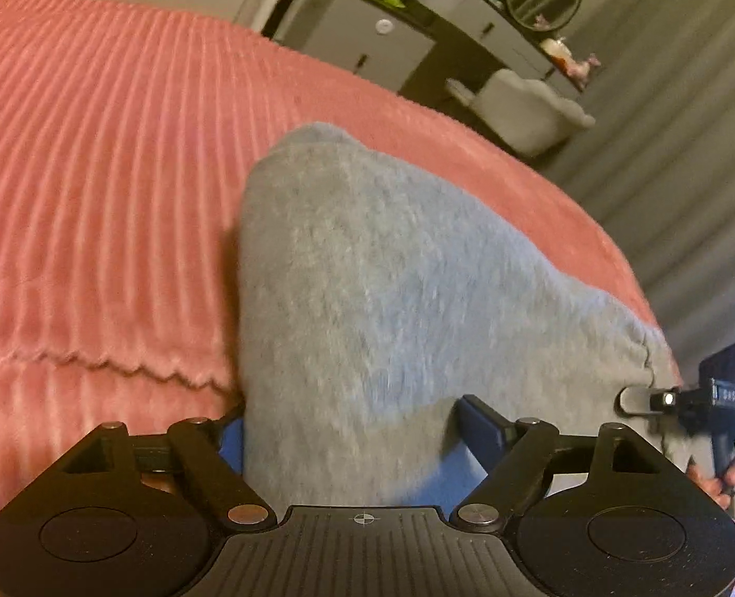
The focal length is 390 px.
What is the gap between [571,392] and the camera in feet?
0.654

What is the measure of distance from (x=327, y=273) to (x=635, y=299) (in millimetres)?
790

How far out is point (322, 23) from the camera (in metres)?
1.113

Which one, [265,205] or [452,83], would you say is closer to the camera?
[265,205]

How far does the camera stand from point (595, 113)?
1515mm

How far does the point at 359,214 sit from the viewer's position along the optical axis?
0.138m

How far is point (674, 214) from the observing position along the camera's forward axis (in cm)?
117.6

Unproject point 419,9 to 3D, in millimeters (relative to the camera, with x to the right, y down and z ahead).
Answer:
(213, -1155, 1231)

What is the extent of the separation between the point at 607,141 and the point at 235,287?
1.898 metres

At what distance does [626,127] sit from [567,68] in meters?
0.503

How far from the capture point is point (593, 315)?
22.9cm

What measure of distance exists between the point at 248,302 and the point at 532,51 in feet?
5.900

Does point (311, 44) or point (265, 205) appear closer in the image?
point (265, 205)

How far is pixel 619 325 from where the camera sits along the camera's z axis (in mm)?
241

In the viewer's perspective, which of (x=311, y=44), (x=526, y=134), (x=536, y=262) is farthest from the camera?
(x=526, y=134)

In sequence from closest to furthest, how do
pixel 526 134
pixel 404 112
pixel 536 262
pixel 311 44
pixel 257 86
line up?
pixel 536 262, pixel 257 86, pixel 404 112, pixel 311 44, pixel 526 134

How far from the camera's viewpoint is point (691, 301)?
109.2 cm

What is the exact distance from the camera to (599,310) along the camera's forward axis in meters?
0.234

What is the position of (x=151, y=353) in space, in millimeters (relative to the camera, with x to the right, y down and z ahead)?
(-83, 21, 133)

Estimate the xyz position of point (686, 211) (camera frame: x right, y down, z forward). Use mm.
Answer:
(1263, -356, 1131)

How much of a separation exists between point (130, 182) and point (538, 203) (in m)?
0.588

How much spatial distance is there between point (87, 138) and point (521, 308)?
258 mm

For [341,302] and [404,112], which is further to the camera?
[404,112]
